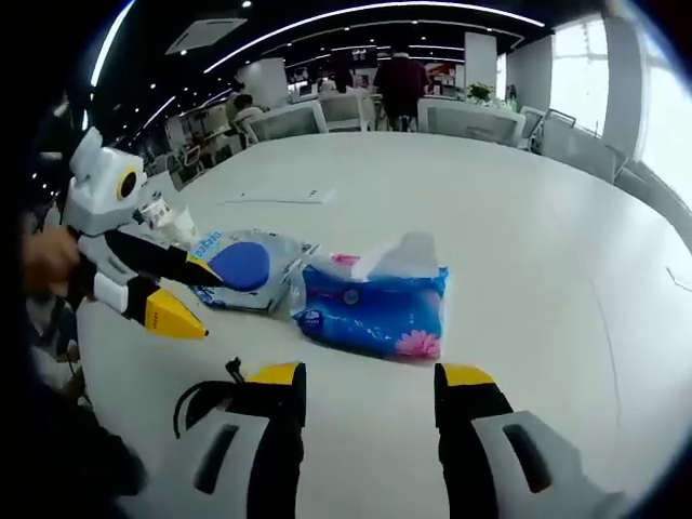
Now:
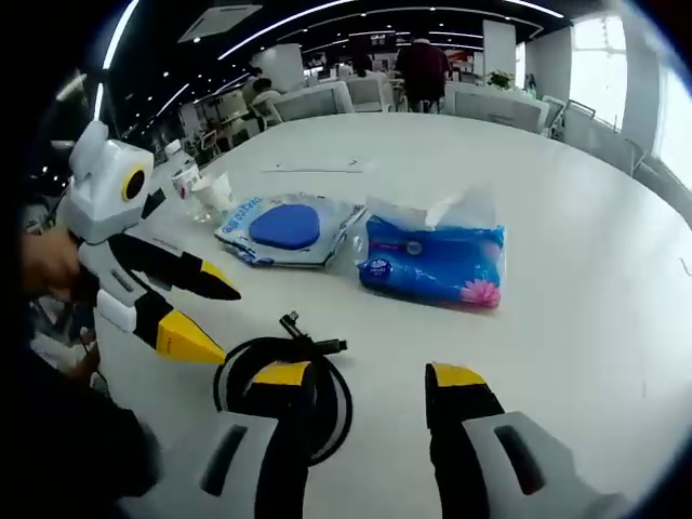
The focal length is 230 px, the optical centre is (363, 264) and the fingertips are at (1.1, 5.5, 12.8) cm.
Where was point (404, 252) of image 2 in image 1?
[341, 301]
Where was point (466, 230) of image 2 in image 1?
[402, 280]
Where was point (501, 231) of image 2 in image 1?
[443, 278]
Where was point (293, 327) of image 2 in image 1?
[237, 373]
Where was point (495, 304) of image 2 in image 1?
[436, 356]
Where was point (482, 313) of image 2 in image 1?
[421, 364]
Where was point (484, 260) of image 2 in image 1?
[423, 309]
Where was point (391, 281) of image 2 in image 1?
[326, 332]
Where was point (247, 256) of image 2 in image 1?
[204, 296]
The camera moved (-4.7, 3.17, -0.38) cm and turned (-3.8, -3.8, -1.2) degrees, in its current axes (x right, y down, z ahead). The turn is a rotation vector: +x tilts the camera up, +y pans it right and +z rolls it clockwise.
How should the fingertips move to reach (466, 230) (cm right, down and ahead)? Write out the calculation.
Same point in image 1: (402, 280)
Lens distortion: too large to triangulate
Estimated depth ~ 18.4 cm
Right of the camera ~ 8.9 cm
Down from the camera ~ -2.9 cm
Offset = (right, down, depth) - fingertips = (8.9, -2.9, 18.4) - (1.1, 5.5, 12.8) = (7.8, -8.4, 5.6) cm
Is that point where the fingertips would close? no
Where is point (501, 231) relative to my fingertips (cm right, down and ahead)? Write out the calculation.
Same point in image 1: (443, 278)
Lens distortion: too large to triangulate
Estimated depth ~ 17.6 cm
Right of the camera ~ 12.1 cm
Down from the camera ~ -2.9 cm
Offset = (right, down, depth) - fingertips = (12.1, -2.9, 17.6) - (1.1, 5.5, 12.8) = (11.0, -8.4, 4.8) cm
Is that point where the fingertips would close? no
